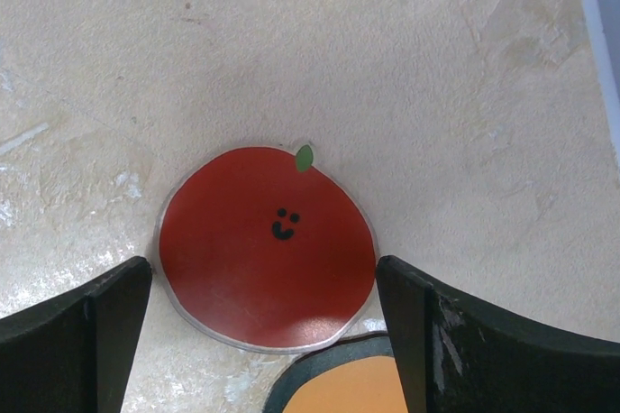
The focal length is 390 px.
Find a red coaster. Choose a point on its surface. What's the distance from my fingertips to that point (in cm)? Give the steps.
Where the fingertips would meet: pixel (263, 263), depth ≈ 15.0 cm
Red coaster: pixel (269, 257), depth ≈ 14.8 cm
Ahead = object depth - fingertip depth = 14.8 - 15.0 = -0.2 cm
Right of the fingertips ≈ 0.2 cm
Down from the fingertips ≈ -0.2 cm
Total distance = sqrt(ahead^2 + right^2 + down^2) = sqrt((-0.2)^2 + 0.2^2 + (-0.2)^2) = 0.3 cm
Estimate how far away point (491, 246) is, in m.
0.15
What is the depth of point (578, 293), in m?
0.16
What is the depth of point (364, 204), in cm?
15.1
